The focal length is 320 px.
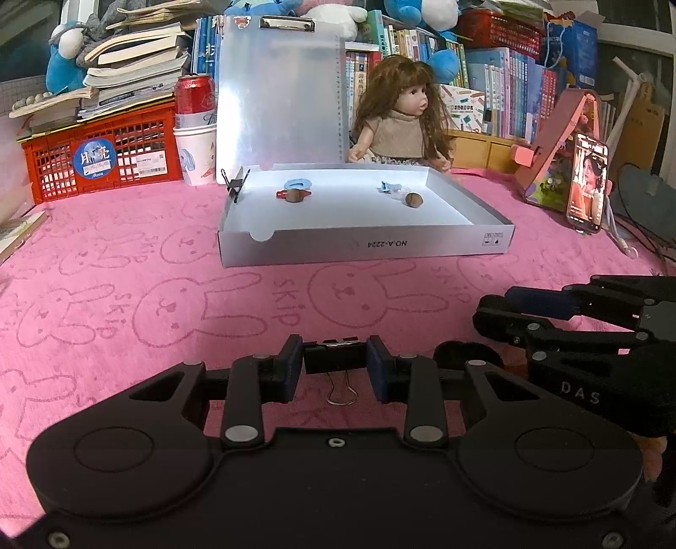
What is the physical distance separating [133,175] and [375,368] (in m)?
0.57

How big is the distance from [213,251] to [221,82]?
12.88 inches

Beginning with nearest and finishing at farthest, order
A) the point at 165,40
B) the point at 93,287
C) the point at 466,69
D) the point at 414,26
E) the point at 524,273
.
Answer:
the point at 93,287 < the point at 524,273 < the point at 165,40 < the point at 414,26 < the point at 466,69

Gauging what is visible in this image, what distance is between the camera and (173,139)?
18.29 inches

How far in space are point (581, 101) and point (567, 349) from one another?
51.4 centimetres

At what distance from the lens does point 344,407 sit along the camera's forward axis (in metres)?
0.16

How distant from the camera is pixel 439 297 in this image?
24.7cm

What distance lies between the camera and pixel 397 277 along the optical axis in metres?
0.27

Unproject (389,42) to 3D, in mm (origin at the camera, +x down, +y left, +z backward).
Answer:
(-464, -111, -529)

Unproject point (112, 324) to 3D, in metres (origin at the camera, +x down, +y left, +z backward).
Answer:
(0.044, 0.170, -0.193)

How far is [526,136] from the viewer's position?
2.168 ft

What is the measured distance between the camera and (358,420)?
15.3 cm

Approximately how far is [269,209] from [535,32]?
801mm

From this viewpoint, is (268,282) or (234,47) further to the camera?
(234,47)

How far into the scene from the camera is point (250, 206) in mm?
378

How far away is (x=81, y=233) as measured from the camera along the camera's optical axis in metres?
0.32

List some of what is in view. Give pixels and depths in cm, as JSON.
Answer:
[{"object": "pink table", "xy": [127, 237], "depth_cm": 31.0}, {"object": "black binder clip", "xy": [335, 361], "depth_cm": 13.1}, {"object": "open white box", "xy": [368, 247], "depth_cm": 28.0}]

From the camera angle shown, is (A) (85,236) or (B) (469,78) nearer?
(A) (85,236)
